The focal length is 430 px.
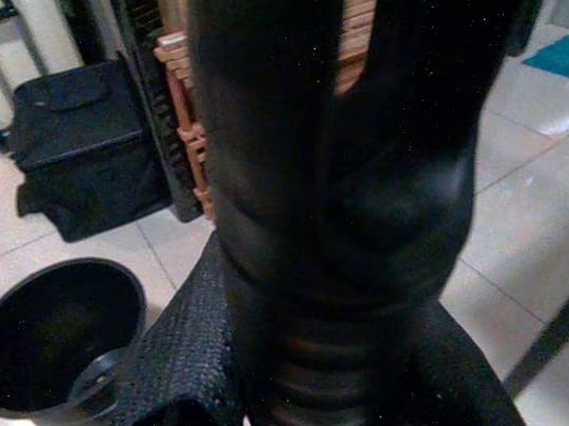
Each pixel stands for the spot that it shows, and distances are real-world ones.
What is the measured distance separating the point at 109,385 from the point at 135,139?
0.56m

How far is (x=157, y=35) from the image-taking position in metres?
0.81

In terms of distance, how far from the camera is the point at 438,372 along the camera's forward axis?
0.06 metres

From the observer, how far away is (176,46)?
790mm

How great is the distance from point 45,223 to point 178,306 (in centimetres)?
124.7

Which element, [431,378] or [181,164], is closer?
[431,378]

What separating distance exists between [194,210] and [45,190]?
0.35 meters

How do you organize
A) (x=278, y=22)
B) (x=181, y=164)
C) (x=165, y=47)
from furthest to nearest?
(x=181, y=164) → (x=165, y=47) → (x=278, y=22)

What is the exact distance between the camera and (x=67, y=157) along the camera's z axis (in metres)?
0.93

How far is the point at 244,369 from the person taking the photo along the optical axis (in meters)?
0.06

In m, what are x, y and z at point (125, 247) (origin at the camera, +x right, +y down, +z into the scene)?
(-0.400, 0.087, 1.058)

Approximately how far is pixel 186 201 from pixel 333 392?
3.395 ft

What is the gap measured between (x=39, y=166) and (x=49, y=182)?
4.5 centimetres

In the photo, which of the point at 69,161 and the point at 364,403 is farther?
the point at 69,161

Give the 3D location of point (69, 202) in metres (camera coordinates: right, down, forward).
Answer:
(-0.514, -0.025, 1.000)

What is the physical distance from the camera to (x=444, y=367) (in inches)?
2.44

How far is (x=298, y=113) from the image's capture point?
0.05m

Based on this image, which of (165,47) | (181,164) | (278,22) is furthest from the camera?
(181,164)

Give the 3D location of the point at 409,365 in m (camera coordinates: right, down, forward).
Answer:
(0.018, 0.022, 0.064)

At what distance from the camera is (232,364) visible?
6.1 cm

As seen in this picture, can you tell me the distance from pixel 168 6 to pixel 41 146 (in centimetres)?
44.9

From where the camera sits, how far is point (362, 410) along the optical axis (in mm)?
65

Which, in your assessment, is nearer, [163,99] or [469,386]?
[469,386]
